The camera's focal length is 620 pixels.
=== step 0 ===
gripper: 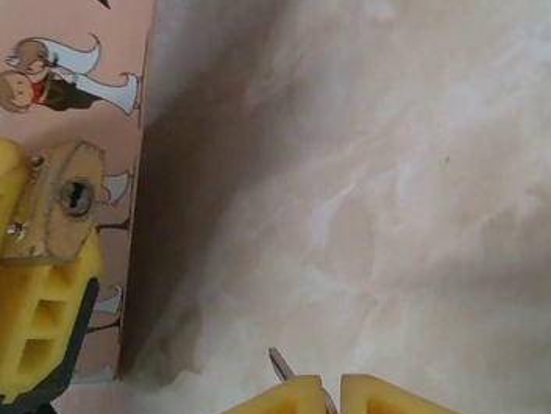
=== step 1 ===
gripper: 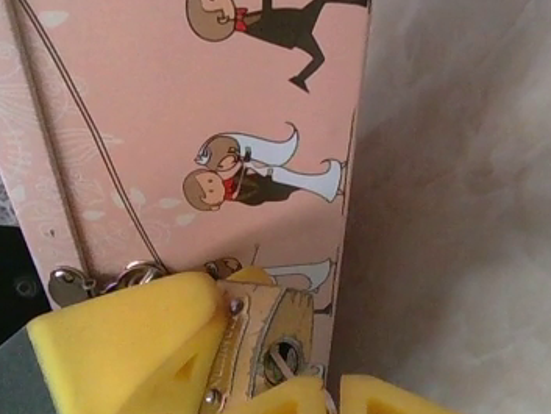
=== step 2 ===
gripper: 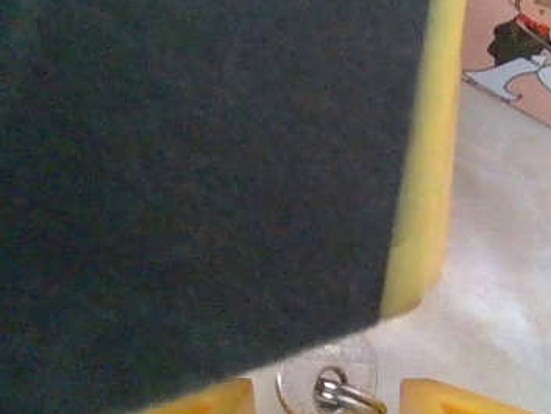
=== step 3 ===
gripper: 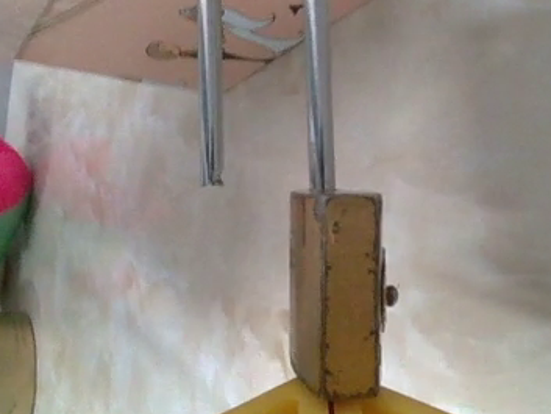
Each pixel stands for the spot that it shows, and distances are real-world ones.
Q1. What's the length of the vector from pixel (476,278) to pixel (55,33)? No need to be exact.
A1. 127mm

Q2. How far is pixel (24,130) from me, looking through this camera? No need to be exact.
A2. 522mm

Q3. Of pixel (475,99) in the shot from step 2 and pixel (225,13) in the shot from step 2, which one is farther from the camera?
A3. Pixel (475,99) in the shot from step 2

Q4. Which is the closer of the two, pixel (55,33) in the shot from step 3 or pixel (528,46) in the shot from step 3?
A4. Pixel (528,46) in the shot from step 3

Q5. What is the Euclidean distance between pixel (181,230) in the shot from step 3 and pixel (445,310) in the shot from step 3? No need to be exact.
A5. 138mm

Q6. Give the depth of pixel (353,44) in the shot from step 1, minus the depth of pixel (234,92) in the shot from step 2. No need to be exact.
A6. 69mm

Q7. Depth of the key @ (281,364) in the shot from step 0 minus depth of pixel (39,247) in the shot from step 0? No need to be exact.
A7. 27mm

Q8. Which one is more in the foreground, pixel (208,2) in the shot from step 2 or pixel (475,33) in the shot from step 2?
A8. Pixel (208,2) in the shot from step 2

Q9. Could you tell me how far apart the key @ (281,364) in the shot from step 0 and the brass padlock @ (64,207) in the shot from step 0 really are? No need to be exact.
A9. 71mm

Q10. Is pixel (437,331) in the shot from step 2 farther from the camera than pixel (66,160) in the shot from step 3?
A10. No

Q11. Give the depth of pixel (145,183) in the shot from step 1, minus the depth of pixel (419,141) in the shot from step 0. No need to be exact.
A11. -24mm

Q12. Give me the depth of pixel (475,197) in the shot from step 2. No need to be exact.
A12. 141mm

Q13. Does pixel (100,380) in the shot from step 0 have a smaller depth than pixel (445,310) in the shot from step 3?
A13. No

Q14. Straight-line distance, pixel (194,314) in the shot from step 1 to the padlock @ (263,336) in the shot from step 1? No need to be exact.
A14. 14mm

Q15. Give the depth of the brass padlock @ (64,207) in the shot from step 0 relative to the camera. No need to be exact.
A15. 150mm

